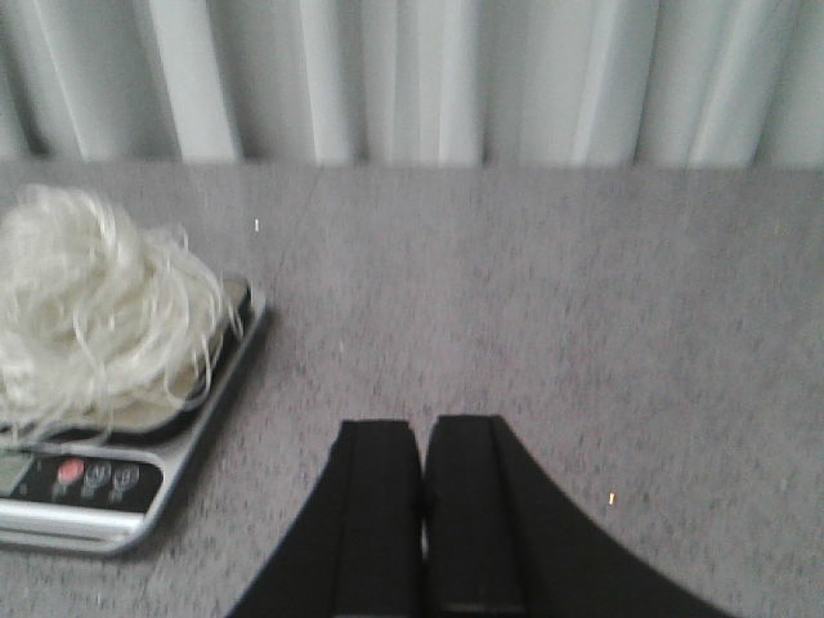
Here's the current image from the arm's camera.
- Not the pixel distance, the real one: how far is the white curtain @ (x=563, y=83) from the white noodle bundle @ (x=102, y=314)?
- 497 mm
